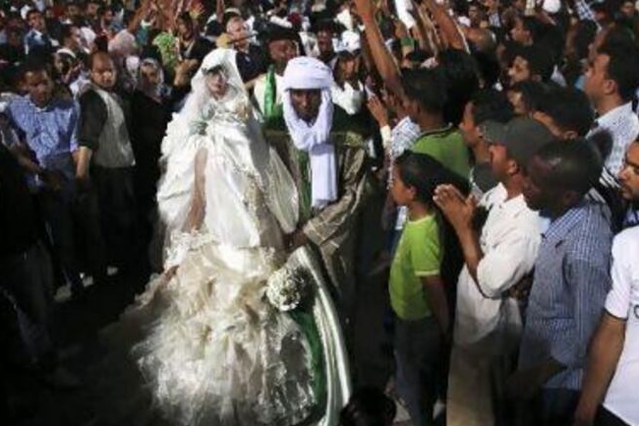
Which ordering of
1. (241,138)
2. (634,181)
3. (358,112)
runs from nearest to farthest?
(634,181)
(241,138)
(358,112)

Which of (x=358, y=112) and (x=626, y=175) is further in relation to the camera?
(x=358, y=112)

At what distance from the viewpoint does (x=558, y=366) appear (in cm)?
138

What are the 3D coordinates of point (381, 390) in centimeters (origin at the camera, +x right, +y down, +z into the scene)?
(22, 63, 206)

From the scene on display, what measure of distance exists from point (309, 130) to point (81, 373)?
3.57ft

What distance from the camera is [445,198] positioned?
4.75ft

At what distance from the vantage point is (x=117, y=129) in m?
1.98

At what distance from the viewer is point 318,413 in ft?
6.52

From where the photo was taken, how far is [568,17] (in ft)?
12.3

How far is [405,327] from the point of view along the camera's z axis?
1.75 meters

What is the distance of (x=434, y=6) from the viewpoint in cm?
317

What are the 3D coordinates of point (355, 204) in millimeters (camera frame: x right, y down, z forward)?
(126, -31, 2033)

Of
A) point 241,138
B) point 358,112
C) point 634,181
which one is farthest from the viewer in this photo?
point 358,112

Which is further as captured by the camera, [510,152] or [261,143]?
[261,143]

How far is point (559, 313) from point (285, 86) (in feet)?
3.52

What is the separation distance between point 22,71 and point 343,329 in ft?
4.99

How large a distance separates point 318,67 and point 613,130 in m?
0.92

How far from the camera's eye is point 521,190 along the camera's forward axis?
1.38 metres

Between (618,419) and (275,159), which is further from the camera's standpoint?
(275,159)

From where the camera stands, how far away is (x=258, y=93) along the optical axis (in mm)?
2163

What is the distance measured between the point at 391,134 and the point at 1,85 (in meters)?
1.46

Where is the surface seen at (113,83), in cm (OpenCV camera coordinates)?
(-80, -51, 228)

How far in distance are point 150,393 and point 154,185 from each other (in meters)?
0.68
